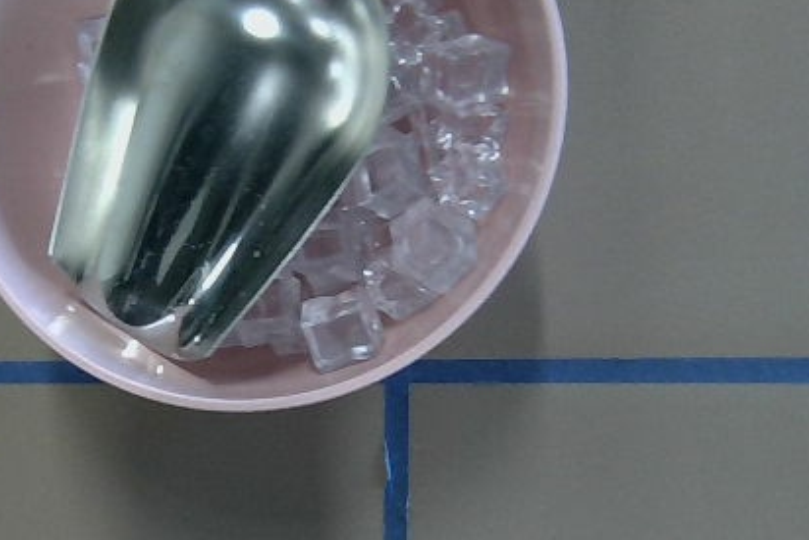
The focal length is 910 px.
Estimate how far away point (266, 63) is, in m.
0.29
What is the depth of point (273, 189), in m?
0.30
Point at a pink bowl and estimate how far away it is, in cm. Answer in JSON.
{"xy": [10, 85], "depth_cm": 33.0}
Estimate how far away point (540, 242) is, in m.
0.37
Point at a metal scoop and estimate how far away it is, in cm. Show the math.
Location: (234, 103)
Edge pixels: (88, 96), (350, 172)
Span in pixels = √((350 - 88)² + (172 - 96)²) = 273 px
Actual span ≈ 9.4 cm
Distance from the camera = focal length × actual span / span in pixels = 910 × 9.4 / 273 = 31.3 cm
